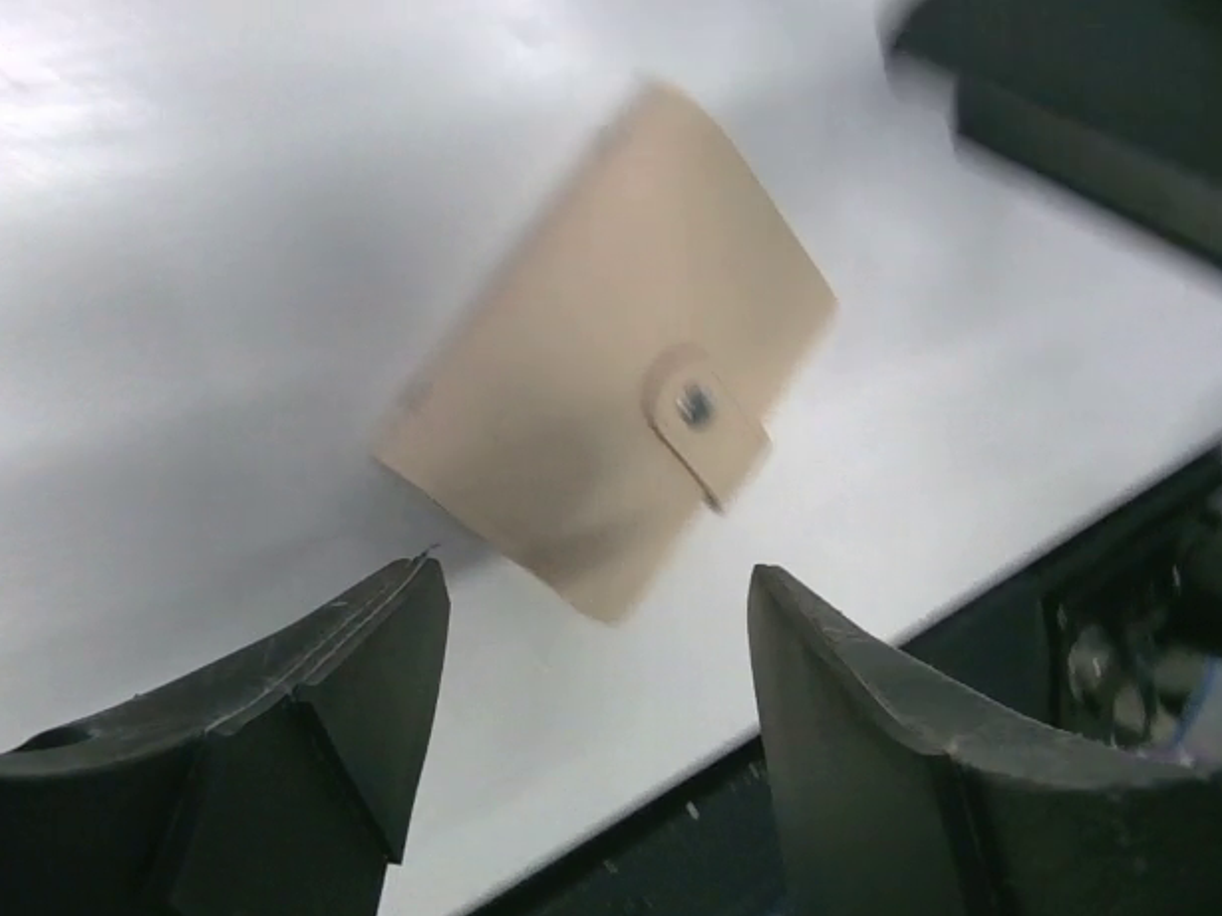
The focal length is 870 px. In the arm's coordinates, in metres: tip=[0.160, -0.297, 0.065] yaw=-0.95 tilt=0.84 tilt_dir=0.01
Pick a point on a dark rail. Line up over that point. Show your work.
Dark rail: at (1038, 595)
Where the gripper would land: (466, 508)
Gap right in the image ≈ 0.233 m
Gap up in the image ≈ -0.067 m
Image right, in the arm's axes = (cos(yaw), sin(yaw)) = (cos(-0.95), sin(-0.95)) = (0.582, -0.813)
Image up, in the arm's axes = (-sin(yaw), cos(yaw)) = (0.813, 0.582)
Move = gap right * image right + gap up * image up = 0.233 * (0.582, -0.813) + (-0.067) * (0.813, 0.582) = (0.081, -0.228) m
New position = tip + move = (0.160, -0.297) + (0.081, -0.228) = (0.241, -0.525) m
Length of the move = sqrt(0.081^2 + (-0.228)^2) = 0.242 m
Lined up before moving (within 0.02 m)? 0.242 >= 0.02, so no
